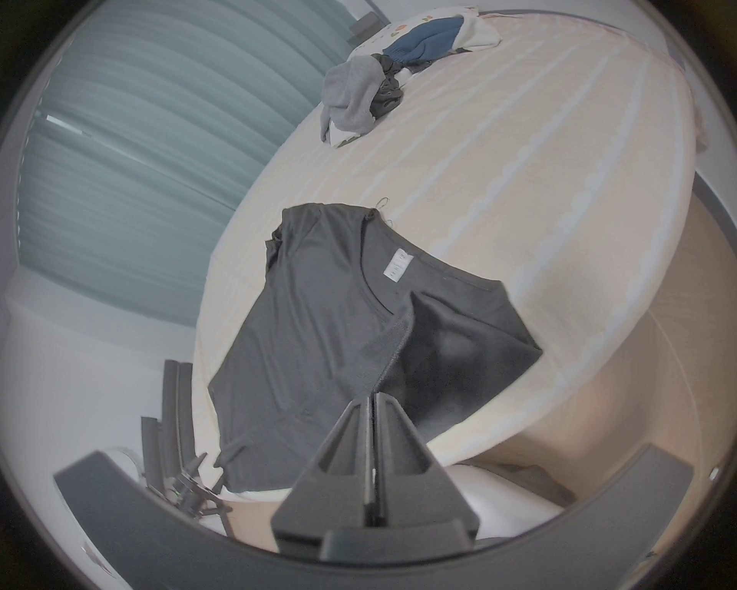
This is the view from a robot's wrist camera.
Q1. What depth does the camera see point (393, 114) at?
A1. 12.3 inches

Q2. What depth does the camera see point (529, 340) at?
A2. 4.5 inches

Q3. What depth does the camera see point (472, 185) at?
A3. 7.0 inches

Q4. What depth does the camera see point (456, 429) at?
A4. 5.1 inches

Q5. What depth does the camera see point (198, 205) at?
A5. 46.2 inches

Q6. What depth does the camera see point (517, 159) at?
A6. 5.9 inches

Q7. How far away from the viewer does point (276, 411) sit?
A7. 9.7 inches

